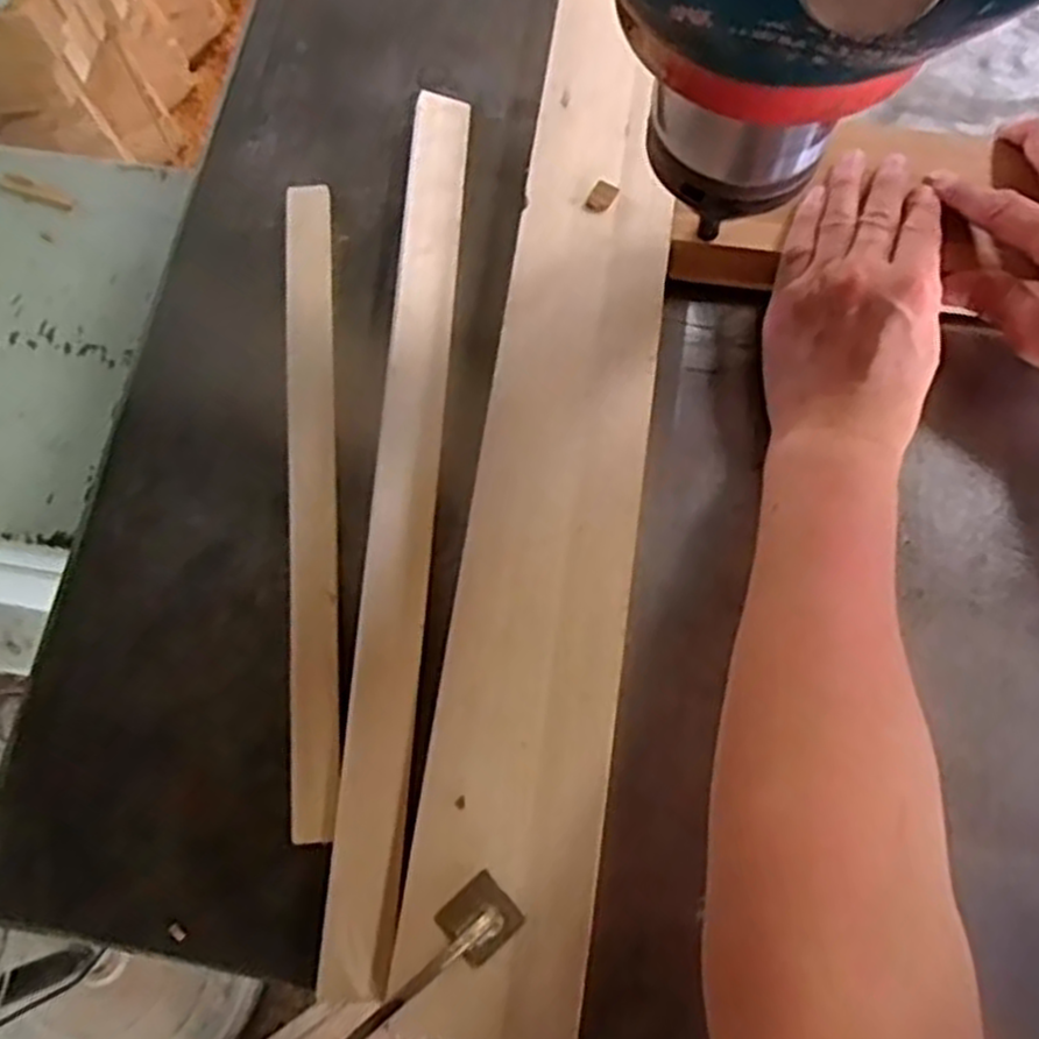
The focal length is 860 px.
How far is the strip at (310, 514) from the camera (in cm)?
44.4
